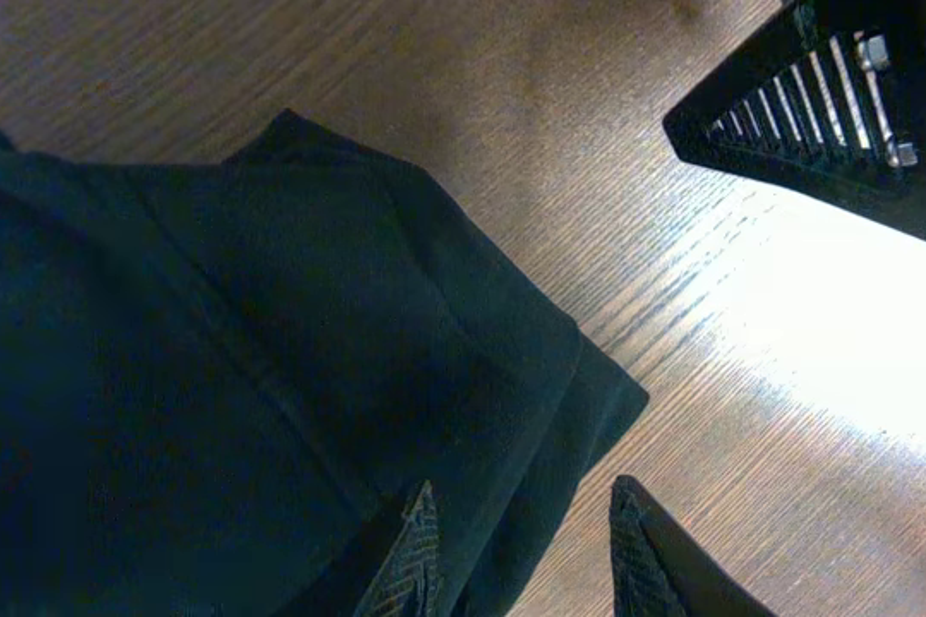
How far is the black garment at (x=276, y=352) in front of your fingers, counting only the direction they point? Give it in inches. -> 3.6
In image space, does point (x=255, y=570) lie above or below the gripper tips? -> below
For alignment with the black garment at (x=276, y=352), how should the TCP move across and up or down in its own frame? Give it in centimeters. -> left: 8.5, down: 2.3
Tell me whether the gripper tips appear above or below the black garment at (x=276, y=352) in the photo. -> below
